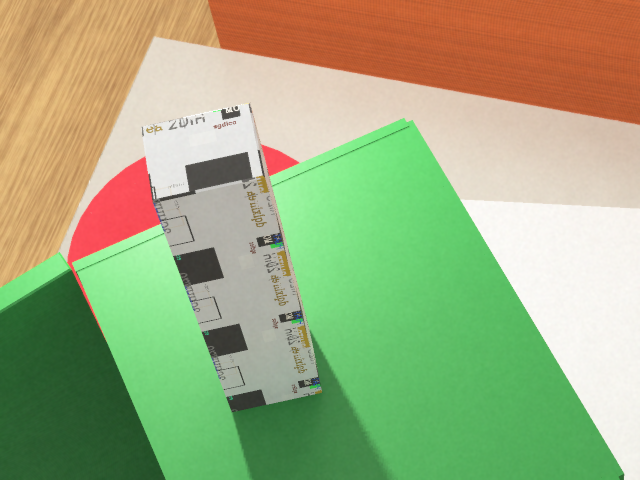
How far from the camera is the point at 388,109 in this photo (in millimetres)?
1322

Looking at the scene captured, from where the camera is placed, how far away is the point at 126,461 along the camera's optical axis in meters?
1.086

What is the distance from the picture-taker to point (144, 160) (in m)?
1.297

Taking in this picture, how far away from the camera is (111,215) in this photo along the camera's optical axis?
4.206 feet

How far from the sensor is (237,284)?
74.4 cm

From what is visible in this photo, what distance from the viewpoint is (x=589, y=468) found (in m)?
0.808

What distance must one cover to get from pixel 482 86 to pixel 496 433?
0.726 m

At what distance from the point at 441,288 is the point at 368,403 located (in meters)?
0.074

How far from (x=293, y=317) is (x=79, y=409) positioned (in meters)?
0.274

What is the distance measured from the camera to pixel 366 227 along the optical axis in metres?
0.893

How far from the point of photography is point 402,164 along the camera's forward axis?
91.1cm

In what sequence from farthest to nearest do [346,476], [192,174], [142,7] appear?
[142,7] → [346,476] → [192,174]

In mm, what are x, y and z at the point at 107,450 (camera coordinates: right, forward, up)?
(-133, 1062, -132)

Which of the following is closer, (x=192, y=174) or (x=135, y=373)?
(x=192, y=174)

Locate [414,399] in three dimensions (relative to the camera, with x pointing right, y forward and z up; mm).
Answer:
(47, 838, -79)

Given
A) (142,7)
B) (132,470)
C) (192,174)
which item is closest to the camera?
(192,174)

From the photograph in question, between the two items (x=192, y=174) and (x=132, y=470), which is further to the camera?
(x=132, y=470)

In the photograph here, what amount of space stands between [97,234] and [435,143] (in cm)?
26.7

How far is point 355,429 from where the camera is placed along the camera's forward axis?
0.833 m

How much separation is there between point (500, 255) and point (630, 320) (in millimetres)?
107

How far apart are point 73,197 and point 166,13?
1.001 ft

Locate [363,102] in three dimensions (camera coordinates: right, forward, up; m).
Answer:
(0.034, 1.328, 0.108)

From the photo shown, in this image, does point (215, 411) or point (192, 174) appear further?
point (215, 411)
